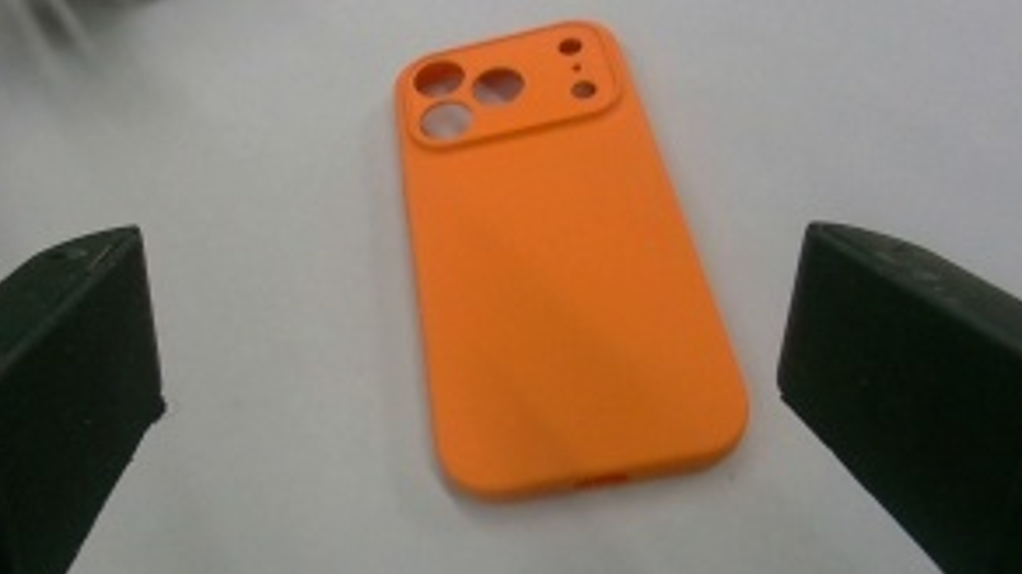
Hey, how wide's the orange phone case seen at (582, 376)? 7.1 cm
Give me the range from the camera to the orange phone case seen at (582, 376). 18.2 cm
